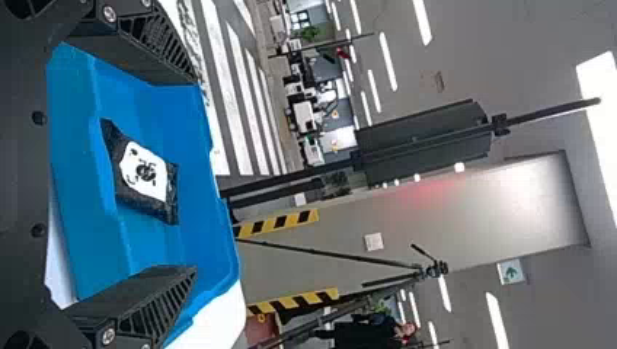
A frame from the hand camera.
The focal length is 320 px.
How far from the camera would you say the surface at (486, 160) is? (in m) Reply in plain English.
Answer: Its depth is about 3.55 meters.
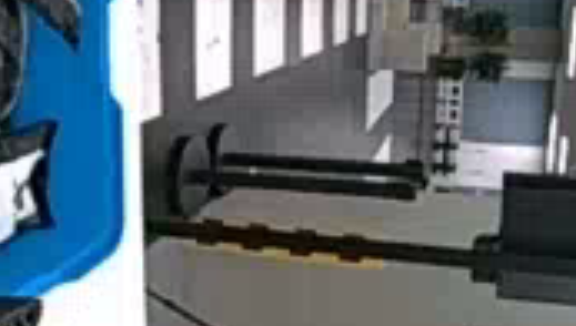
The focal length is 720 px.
How far from the camera would you say the surface at (268, 61) is? (in m) Reply in plain English.
Answer: Its depth is about 3.80 meters.
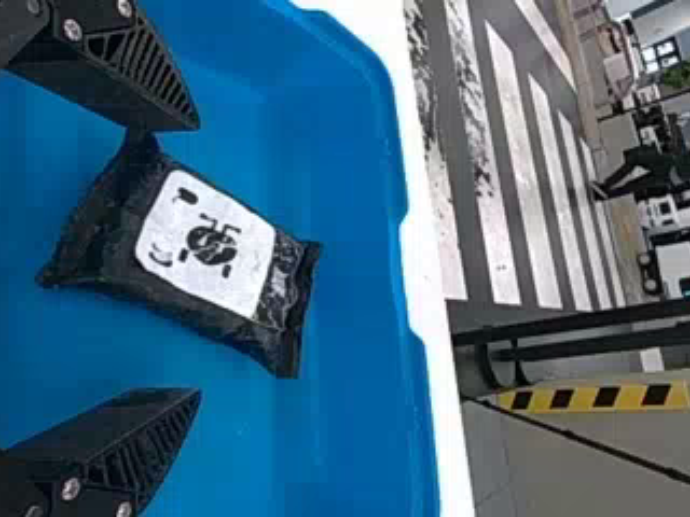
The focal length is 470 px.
How far from the camera would you say the surface at (328, 259) is? (in m) Reply in plain English.
Answer: Its depth is about 0.33 meters.
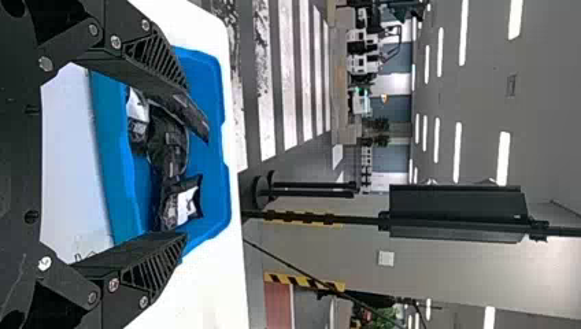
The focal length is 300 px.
How far from the camera would you say the surface at (137, 183) is? (in m) Reply in plain English.
Answer: Its depth is about 0.45 meters.
